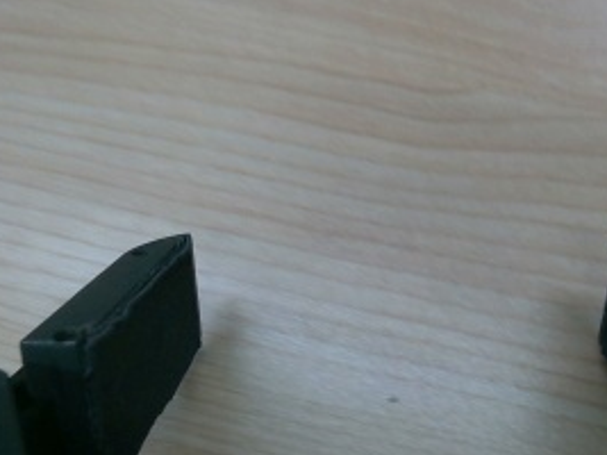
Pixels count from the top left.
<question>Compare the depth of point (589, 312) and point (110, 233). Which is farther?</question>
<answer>Point (110, 233).</answer>
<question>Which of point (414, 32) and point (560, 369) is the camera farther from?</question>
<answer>Point (414, 32).</answer>
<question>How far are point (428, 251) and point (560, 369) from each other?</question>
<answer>0.037 m.</answer>
